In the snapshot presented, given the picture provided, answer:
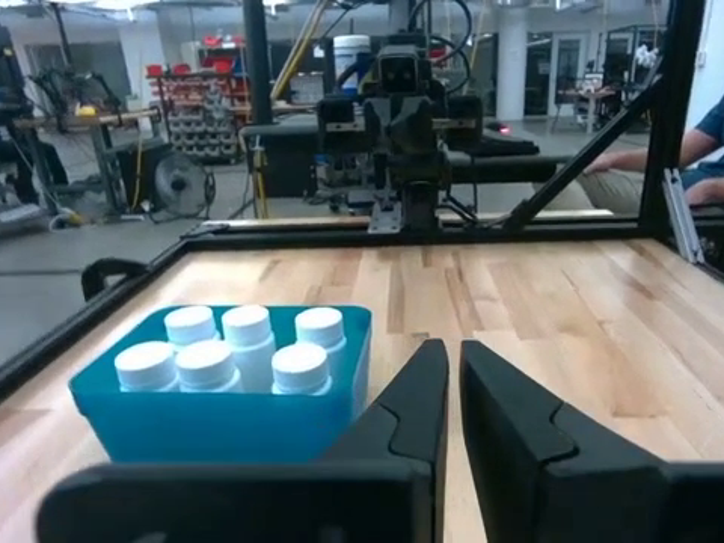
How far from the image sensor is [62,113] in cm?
371.9

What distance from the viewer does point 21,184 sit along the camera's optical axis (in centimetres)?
386.8

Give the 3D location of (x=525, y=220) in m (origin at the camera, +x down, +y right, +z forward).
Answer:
(-0.080, 0.260, 0.755)

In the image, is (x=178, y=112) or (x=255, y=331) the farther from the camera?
(x=178, y=112)

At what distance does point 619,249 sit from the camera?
2.257 feet

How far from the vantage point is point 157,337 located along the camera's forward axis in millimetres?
419

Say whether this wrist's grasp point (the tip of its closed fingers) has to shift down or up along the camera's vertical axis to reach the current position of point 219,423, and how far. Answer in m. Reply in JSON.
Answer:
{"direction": "down", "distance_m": 0.072}

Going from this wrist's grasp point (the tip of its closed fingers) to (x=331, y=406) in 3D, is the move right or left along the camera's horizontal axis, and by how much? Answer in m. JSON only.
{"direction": "left", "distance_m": 0.039}

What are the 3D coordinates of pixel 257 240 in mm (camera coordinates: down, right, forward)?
(-48, -161, 778)

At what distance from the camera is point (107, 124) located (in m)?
3.705

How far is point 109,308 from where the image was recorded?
0.590m

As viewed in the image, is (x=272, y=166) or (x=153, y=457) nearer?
(x=153, y=457)

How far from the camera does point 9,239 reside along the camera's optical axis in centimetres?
375.1

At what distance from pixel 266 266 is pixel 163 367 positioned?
379mm

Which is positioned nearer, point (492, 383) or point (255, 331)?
point (492, 383)

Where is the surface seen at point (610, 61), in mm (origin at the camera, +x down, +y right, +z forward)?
(-1615, 1899, 3564)

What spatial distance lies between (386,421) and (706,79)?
145.00 inches

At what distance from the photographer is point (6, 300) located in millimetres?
2716

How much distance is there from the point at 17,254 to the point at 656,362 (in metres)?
3.928

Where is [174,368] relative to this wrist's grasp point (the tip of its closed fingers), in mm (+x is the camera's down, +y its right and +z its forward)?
(45, -146, 231)

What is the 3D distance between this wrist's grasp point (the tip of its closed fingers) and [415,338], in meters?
0.381

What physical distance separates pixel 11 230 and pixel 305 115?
11.647 feet

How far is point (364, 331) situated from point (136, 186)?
12.539 feet

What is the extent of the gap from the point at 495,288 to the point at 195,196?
11.496 feet

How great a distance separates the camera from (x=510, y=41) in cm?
357.9

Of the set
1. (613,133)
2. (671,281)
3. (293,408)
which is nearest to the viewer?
(293,408)

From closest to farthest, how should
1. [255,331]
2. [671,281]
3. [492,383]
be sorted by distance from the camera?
1. [492,383]
2. [255,331]
3. [671,281]
